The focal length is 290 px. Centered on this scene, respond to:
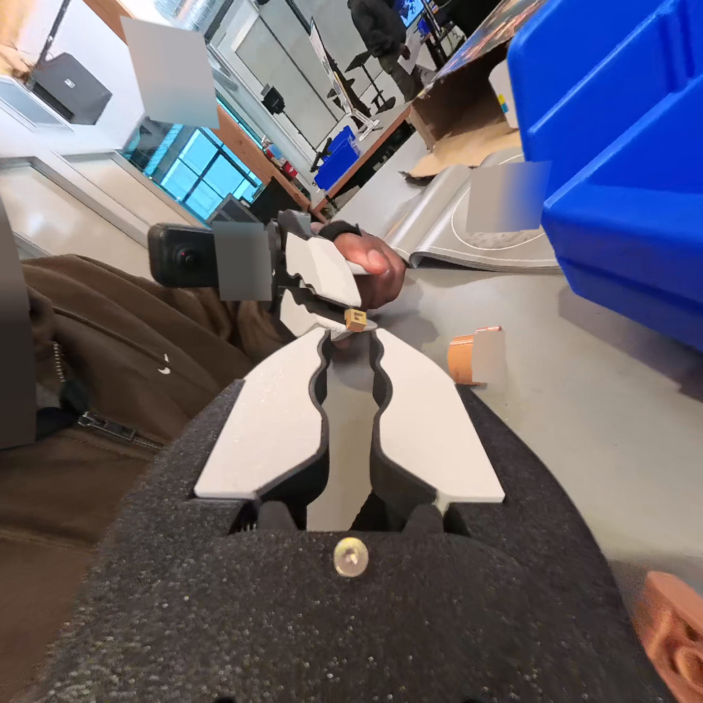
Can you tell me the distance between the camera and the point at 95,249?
241.8 centimetres

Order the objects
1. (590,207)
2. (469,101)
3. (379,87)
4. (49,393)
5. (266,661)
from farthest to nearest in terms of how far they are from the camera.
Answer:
1. (379,87)
2. (469,101)
3. (49,393)
4. (590,207)
5. (266,661)

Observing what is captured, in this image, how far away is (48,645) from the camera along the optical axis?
0.140 metres

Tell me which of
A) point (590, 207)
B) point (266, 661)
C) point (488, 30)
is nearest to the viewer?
point (266, 661)

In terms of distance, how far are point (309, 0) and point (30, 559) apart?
6.349 meters

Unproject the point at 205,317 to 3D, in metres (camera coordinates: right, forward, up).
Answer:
(-0.191, 0.386, 0.044)

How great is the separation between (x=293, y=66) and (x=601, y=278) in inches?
255.18

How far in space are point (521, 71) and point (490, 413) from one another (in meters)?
0.109

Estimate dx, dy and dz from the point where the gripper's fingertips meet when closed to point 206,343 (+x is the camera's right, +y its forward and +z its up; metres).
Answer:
(-0.171, 0.205, 0.001)

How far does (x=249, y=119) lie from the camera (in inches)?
187.11

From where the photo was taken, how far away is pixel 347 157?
1.684 m

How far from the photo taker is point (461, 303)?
23.8 centimetres

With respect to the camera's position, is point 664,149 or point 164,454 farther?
point 664,149

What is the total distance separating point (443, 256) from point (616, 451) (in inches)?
7.52

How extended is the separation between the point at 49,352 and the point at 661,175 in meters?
0.339

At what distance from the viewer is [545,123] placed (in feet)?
0.336

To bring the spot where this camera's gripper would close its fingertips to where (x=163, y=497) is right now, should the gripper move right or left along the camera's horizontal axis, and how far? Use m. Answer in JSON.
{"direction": "left", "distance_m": 0.039}

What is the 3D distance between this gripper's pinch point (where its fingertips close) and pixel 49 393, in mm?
204

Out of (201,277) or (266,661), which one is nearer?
(266,661)

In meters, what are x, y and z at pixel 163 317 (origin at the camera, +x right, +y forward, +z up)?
(-0.208, 0.326, 0.038)

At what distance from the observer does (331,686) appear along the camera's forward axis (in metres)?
0.038

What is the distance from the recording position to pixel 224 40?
172.70 inches

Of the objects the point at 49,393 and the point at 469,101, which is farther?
the point at 469,101

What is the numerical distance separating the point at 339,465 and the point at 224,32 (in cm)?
652.4

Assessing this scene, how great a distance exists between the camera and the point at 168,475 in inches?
2.59

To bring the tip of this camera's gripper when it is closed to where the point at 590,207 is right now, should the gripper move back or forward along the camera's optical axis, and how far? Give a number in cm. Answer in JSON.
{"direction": "back", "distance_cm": 4.3}

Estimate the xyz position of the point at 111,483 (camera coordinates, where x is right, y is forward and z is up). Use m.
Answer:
(-0.158, 0.194, -0.087)
